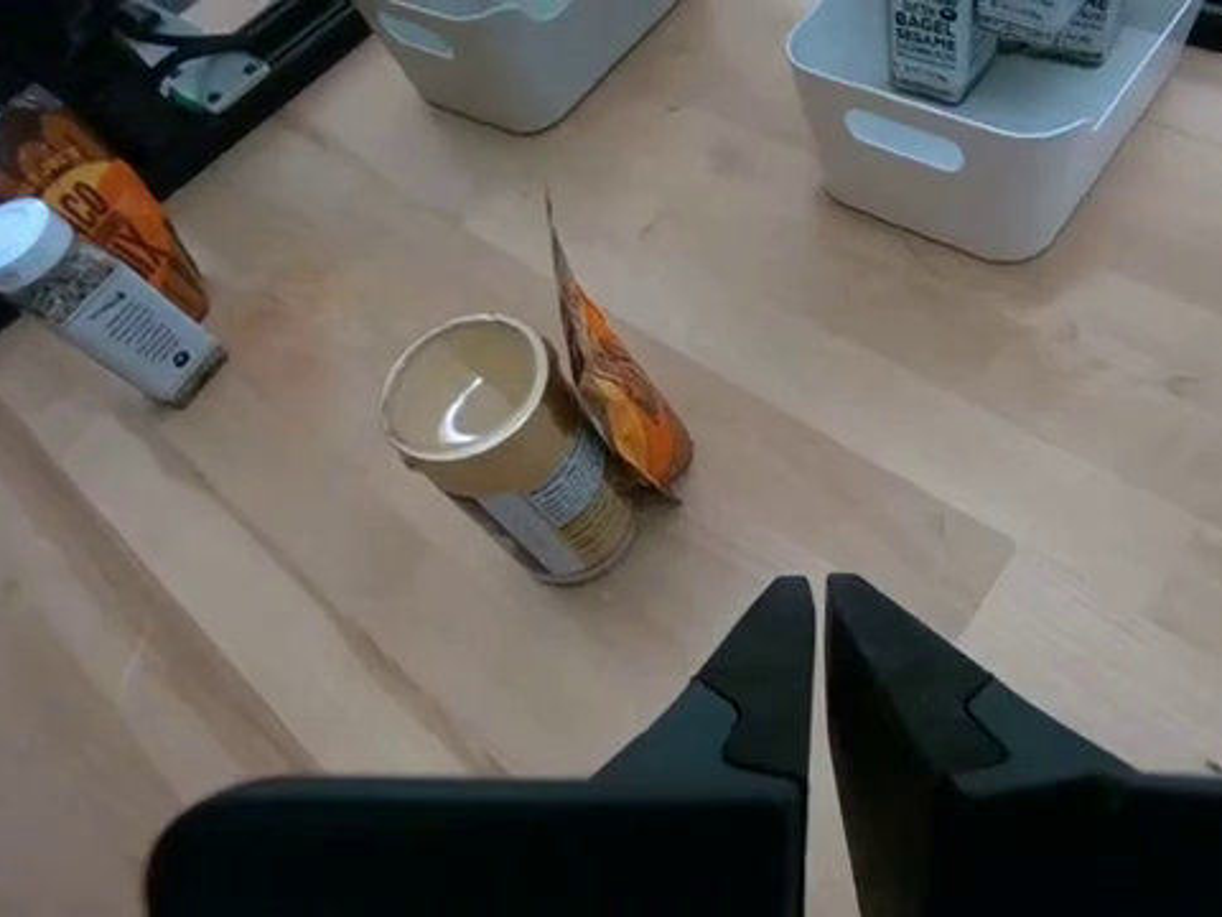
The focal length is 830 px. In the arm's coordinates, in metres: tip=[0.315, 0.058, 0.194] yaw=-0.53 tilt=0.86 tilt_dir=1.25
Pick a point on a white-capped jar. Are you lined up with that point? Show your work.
White-capped jar: at (21, 253)
Going straight down, the gripper lands at: (909, 781)
Offset right in the image ≈ -0.350 m
Offset up in the image ≈ 0.209 m
Image right, in the arm's axes = (cos(yaw), sin(yaw)) = (cos(-0.53), sin(-0.53)) = (0.863, -0.506)
Image up, in the arm's axes = (-sin(yaw), cos(yaw)) = (0.506, 0.863)
Move = offset right × image right + offset up × image up = -0.350 × (0.863, -0.506) + 0.209 × (0.506, 0.863) = (-0.196, 0.357) m
New position = tip + move = (0.315, 0.058) + (-0.196, 0.357) = (0.119, 0.415) m
Length of the move = √((-0.196)² + 0.357²) = 0.407 m
Lined up (within 0.02 m)? 0.407 ≥ 0.02, so no
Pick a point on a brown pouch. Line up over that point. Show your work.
Brown pouch: at (625, 406)
Going straight down, the gripper lands at: (909, 781)
Offset right in the image ≈ -0.089 m
Offset up in the image ≈ 0.125 m
Image right, in the arm's axes = (cos(yaw), sin(yaw)) = (cos(-0.53), sin(-0.53)) = (0.863, -0.506)
Image up, in the arm's axes = (-sin(yaw), cos(yaw)) = (0.506, 0.863)
Move = offset right × image right + offset up × image up = -0.089 × (0.863, -0.506) + 0.125 × (0.506, 0.863) = (-0.014, 0.153) m
New position = tip + move = (0.315, 0.058) + (-0.014, 0.153) = (0.301, 0.211) m
Length of the move = √((-0.014)² + 0.153²) = 0.154 m
Lined up to begin with (within 0.02 m)? 0.154 ≥ 0.02, so no
